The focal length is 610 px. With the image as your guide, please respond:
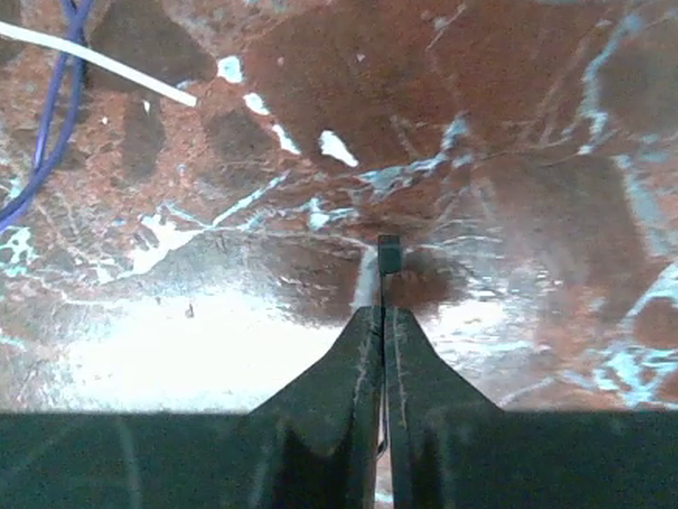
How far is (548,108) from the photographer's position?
0.465 feet

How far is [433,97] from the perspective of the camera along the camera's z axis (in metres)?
0.142

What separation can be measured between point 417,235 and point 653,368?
79 millimetres

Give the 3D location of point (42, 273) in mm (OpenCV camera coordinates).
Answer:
(-75, 5, 160)

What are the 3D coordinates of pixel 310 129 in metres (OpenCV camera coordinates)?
(-0.007, -0.030, 0.146)

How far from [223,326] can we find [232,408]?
0.025 m

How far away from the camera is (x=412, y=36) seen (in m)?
0.138

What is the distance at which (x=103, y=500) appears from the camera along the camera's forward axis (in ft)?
0.121

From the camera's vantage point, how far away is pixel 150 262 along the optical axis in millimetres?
158

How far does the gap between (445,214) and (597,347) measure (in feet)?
0.192

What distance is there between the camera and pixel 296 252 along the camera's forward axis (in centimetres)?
15.6

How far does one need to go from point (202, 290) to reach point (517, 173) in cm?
8.5

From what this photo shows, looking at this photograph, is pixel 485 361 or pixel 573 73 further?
pixel 485 361

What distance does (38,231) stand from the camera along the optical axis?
15.6 cm

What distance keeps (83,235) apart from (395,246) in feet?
0.256

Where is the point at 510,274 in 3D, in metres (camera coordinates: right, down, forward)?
(0.045, 0.005, 0.157)

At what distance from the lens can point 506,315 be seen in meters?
0.161

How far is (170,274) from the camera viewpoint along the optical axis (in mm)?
159

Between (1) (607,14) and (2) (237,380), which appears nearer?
(1) (607,14)

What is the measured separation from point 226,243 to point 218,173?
18mm

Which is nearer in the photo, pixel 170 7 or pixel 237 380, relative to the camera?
pixel 170 7
